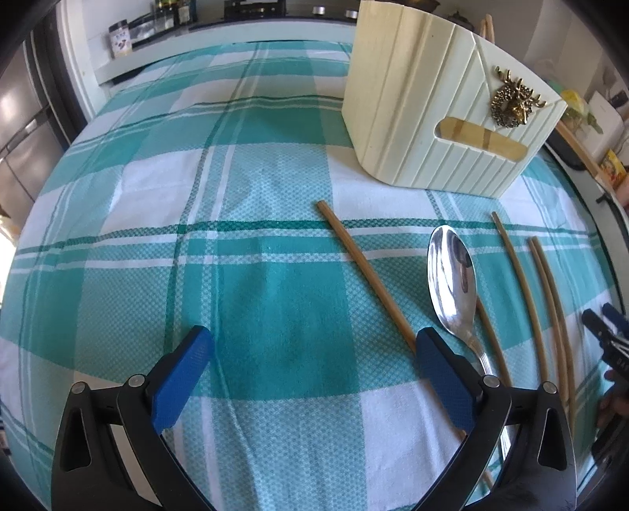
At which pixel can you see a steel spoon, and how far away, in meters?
[452,275], 0.114 meters

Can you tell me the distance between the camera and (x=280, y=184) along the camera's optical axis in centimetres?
15.6

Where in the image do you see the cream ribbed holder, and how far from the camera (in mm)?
(433,118), 111 mm

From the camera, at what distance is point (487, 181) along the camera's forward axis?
0.157m

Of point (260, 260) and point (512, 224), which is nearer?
point (260, 260)

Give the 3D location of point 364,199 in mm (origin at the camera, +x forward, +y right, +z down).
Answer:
(156, 34, -40)

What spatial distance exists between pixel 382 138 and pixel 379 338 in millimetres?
120

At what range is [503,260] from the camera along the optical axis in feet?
0.475

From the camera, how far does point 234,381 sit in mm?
100

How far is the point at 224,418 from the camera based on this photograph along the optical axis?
0.297 feet

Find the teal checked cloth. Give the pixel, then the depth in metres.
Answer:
[236, 275], 0.124 metres

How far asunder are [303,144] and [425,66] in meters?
0.114

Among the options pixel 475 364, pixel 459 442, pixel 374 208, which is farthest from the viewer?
pixel 374 208

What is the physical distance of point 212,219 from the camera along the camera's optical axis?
0.456 feet

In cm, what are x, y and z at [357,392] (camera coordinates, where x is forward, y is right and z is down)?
(10.2, 2.1, 6.3)

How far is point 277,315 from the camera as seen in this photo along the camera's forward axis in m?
0.117

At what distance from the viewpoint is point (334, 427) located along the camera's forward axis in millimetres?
93

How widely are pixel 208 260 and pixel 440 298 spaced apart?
0.128 metres

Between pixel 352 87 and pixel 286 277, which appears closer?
pixel 286 277

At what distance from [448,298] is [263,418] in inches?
4.34
